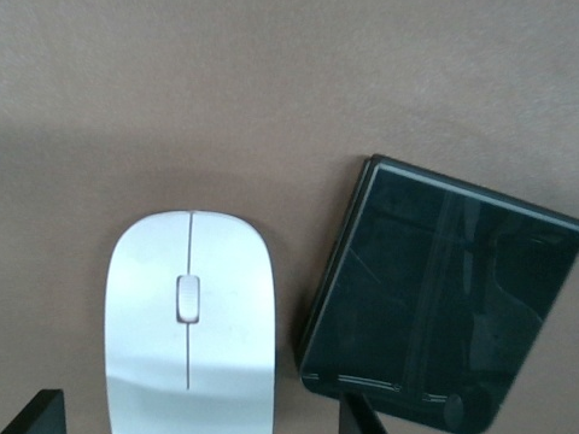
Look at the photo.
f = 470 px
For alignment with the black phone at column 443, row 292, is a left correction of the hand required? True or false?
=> False.
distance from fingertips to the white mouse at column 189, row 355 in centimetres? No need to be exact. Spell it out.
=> Three centimetres.
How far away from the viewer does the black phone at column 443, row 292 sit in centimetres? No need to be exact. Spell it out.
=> Fifteen centimetres.
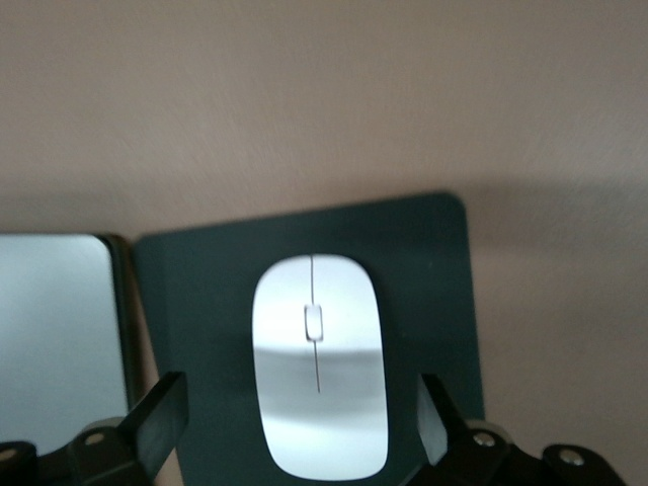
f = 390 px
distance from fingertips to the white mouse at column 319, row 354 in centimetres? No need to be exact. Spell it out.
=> Two centimetres.
